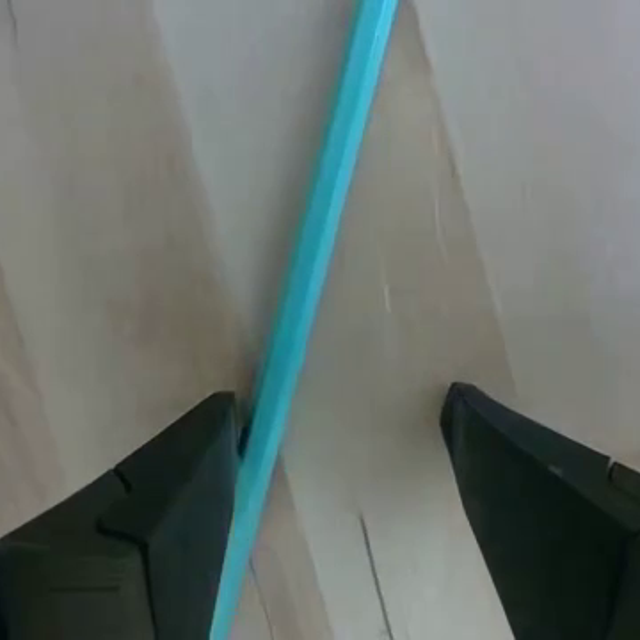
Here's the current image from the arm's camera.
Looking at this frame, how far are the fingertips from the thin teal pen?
About 0.032 m.

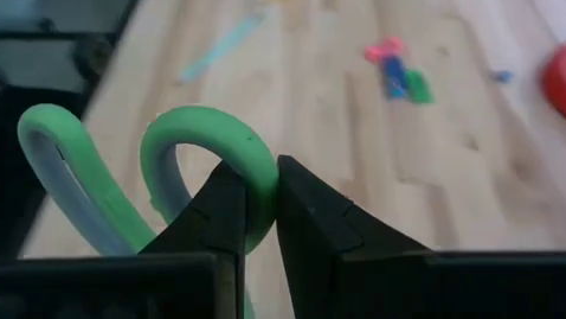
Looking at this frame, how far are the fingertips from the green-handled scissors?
About 0.066 m.

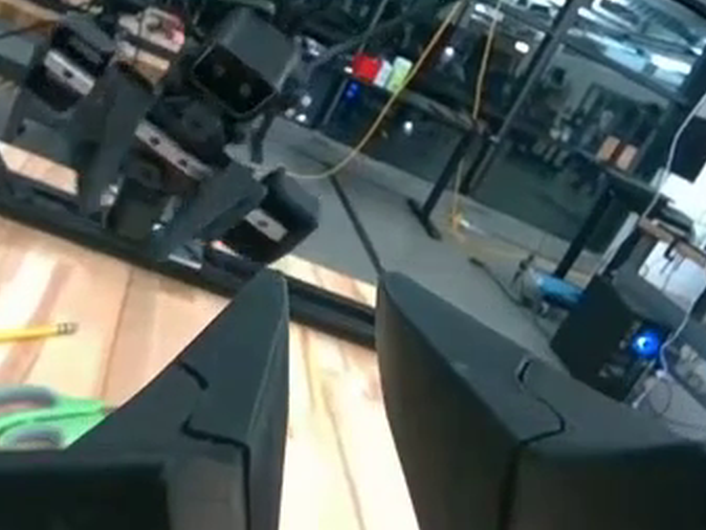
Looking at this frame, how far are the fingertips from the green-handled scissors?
About 0.406 m.

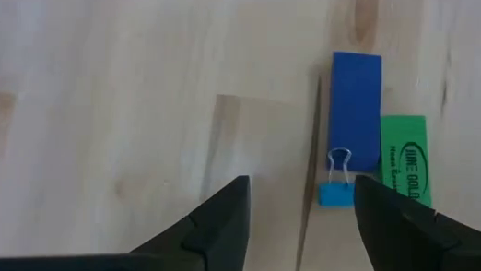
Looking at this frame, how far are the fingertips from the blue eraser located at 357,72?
About 0.053 m.

